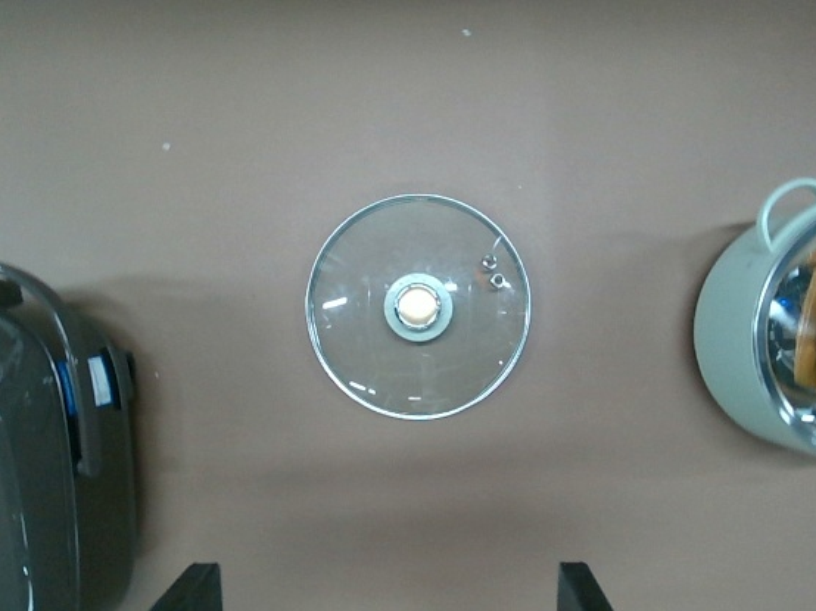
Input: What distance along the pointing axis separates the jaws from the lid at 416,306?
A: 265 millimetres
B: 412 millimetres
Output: B
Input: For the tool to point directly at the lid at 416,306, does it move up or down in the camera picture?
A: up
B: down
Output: A
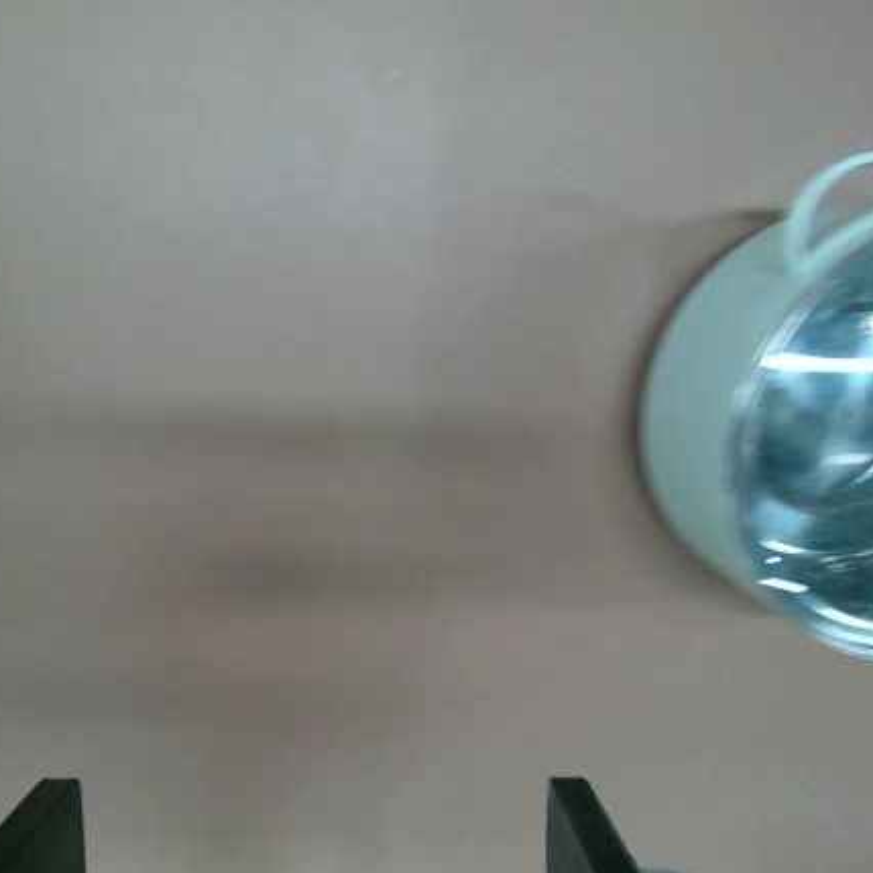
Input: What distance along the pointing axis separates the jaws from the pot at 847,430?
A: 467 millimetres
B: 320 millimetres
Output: B
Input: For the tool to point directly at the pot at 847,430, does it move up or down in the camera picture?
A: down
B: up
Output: B
